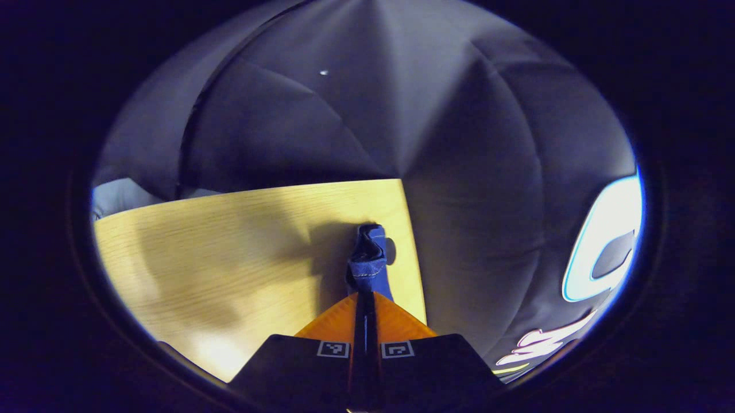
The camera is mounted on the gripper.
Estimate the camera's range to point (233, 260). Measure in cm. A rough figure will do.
12 centimeters
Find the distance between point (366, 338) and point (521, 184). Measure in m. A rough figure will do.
0.29 meters
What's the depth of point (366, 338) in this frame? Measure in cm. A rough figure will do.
7 centimeters
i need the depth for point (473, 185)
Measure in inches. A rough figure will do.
10 inches
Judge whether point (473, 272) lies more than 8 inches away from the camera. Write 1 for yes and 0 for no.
1
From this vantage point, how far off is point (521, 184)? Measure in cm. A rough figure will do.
20 centimeters
